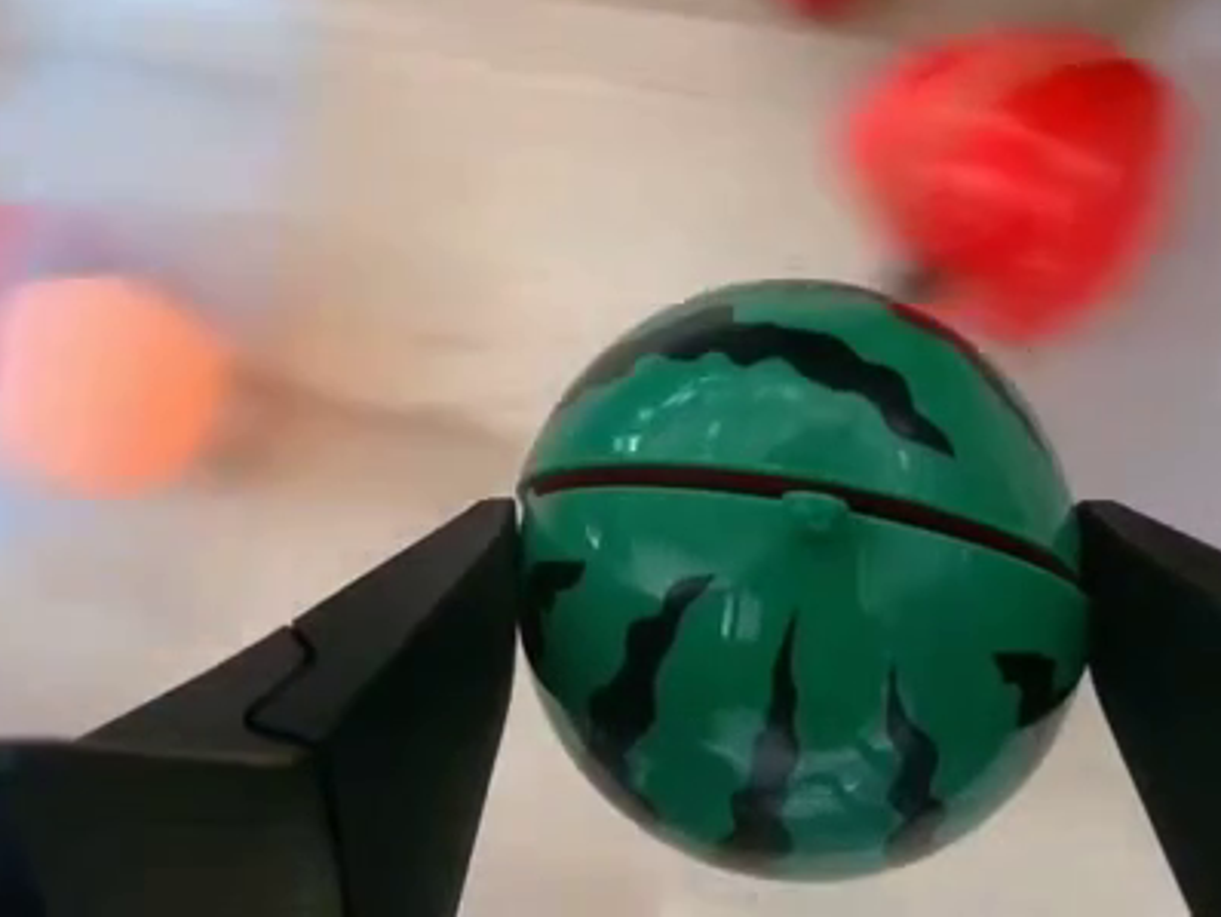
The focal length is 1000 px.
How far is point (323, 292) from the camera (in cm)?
27.1
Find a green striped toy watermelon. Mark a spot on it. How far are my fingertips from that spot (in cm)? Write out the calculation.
Where the fingertips would meet: at (827, 543), depth ≈ 10.9 cm
Green striped toy watermelon: at (805, 605), depth ≈ 8.2 cm
Forward = object depth − fingertip depth = 8.2 − 10.9 = -2.7 cm
Right of the fingertips ≈ -0.4 cm
Down from the fingertips ≈ 0.0 cm
Total distance = √(forward² + right² + down²) = √((-2.7)² + (-0.4)² + 0.0²) = 2.7 cm
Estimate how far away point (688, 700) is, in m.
0.08
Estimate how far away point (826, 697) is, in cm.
8.1
